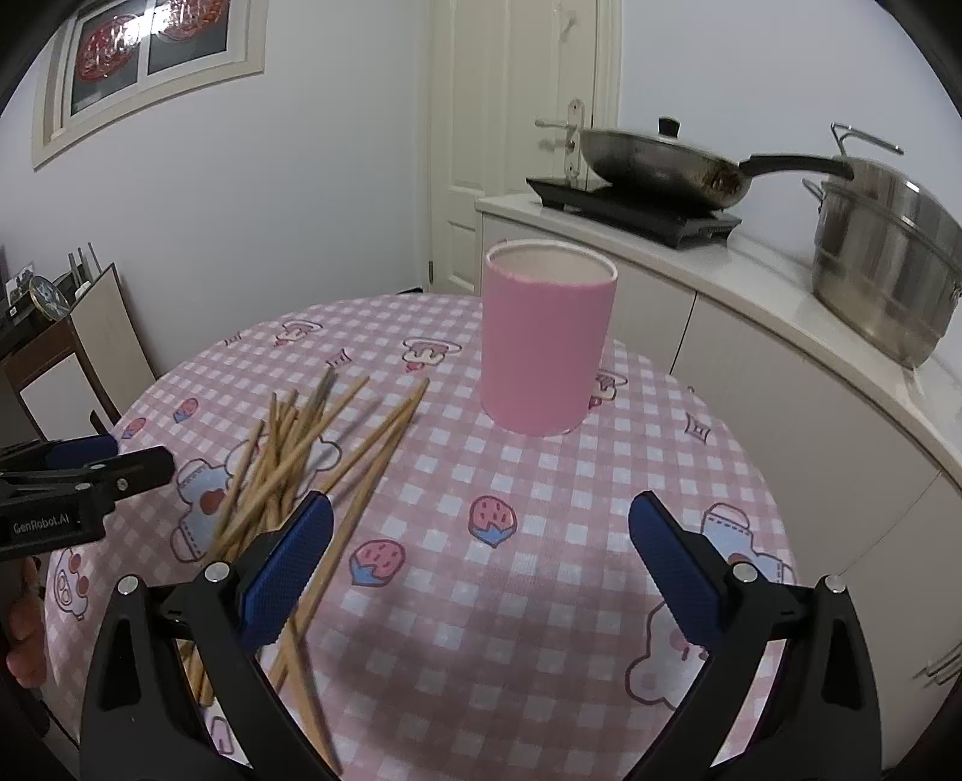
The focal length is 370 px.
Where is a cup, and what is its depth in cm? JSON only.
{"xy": [546, 294], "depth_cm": 18.1}
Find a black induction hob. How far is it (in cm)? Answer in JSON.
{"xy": [662, 220], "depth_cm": 38.7}
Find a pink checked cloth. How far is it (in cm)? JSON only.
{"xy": [492, 630], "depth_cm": 14.6}
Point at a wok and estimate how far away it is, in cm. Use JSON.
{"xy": [673, 169], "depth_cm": 40.2}
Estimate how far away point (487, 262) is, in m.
0.200
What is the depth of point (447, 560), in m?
0.176
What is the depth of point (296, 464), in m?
0.212
